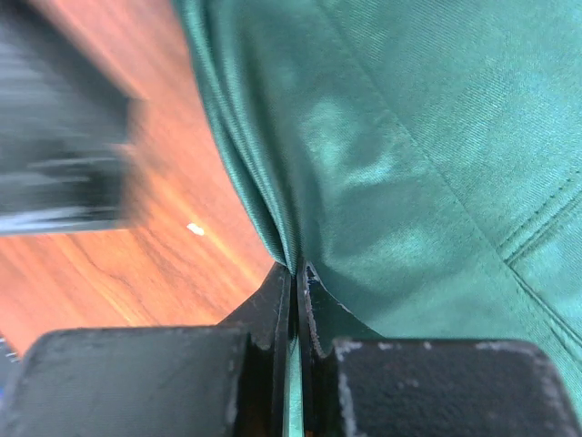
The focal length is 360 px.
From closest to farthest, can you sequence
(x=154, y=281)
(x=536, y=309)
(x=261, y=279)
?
1. (x=536, y=309)
2. (x=261, y=279)
3. (x=154, y=281)

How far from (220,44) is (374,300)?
0.396ft

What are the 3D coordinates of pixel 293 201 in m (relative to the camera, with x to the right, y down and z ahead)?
(-0.002, -0.009, 0.145)

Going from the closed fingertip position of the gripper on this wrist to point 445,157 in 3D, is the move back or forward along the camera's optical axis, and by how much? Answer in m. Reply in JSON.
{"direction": "back", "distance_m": 0.022}

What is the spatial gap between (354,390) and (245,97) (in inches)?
5.07

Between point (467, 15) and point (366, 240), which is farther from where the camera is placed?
point (366, 240)

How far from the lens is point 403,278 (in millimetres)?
145

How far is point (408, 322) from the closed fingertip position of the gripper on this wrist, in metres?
0.053

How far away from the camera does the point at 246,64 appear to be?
5.41 inches

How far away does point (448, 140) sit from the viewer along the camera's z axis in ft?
0.410

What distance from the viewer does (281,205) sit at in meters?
0.142

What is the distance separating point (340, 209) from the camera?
14.5 cm

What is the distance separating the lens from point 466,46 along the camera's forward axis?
4.45 inches

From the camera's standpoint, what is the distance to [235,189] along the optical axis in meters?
0.152

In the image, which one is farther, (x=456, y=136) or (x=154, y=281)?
(x=154, y=281)

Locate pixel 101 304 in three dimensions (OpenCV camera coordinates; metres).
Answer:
(-0.124, 0.051, 0.224)

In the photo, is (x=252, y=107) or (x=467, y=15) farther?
(x=252, y=107)

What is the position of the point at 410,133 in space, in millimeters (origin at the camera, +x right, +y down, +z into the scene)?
(41, -33, 129)

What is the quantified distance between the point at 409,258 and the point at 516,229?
0.127 ft

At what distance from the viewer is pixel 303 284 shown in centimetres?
11.5

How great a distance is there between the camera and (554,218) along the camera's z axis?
0.395 feet

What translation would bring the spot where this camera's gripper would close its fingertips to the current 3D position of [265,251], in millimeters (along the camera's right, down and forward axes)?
(-14, -5, 16)

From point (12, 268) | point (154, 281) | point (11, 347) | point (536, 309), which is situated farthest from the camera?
point (11, 347)

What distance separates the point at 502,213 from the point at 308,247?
0.241 ft

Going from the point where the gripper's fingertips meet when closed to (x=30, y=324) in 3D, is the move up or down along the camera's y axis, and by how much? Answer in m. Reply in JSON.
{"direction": "down", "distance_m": 0.057}

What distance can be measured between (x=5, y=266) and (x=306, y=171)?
24.2cm
